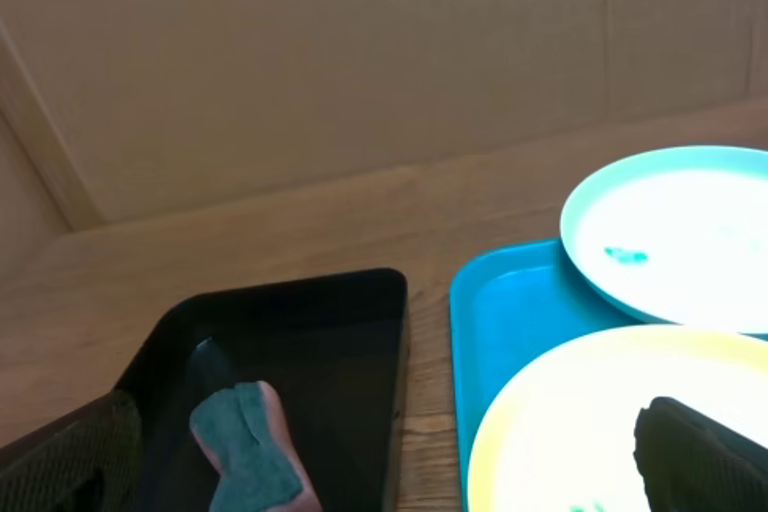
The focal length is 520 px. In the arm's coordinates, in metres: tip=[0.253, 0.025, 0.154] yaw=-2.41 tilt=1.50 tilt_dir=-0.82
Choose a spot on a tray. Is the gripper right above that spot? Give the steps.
Tray: pixel (506, 283)
Spot straight below the gripper: below the image
Offset right in the image: about 0.051 m
Offset up in the image: about 0.242 m
Image right, in the arm's axes = (cos(yaw), sin(yaw)) = (cos(-2.41), sin(-2.41)) = (-0.744, -0.668)
Image up, in the arm's axes = (-sin(yaw), cos(yaw)) = (0.668, -0.744)
Move = offset right * image right + offset up * image up = 0.051 * (-0.744, -0.668) + 0.242 * (0.668, -0.744) = (0.124, -0.214) m
Goal = tip + move = (0.253, 0.025) + (0.124, -0.214) = (0.377, -0.189) m
Length of the move = sqrt(0.124^2 + (-0.214)^2) = 0.247 m
Lined up (within 0.02 m)? 0.247 >= 0.02, so no
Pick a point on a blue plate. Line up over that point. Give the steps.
Blue plate: pixel (730, 237)
Spot straight below the gripper: below the image
Offset right in the image: about 0.201 m
Offset up in the image: about 0.232 m
Image right, in the arm's axes = (cos(yaw), sin(yaw)) = (cos(-2.41), sin(-2.41)) = (-0.744, -0.668)
Image up, in the arm's axes = (-sin(yaw), cos(yaw)) = (0.668, -0.744)
Move = offset right * image right + offset up * image up = 0.201 * (-0.744, -0.668) + 0.232 * (0.668, -0.744) = (0.005, -0.307) m
Goal = tip + move = (0.253, 0.025) + (0.005, -0.307) = (0.258, -0.282) m
Length of the move = sqrt(0.005^2 + (-0.307)^2) = 0.307 m
Lined up before moving (within 0.02 m)? 0.307 >= 0.02, so no
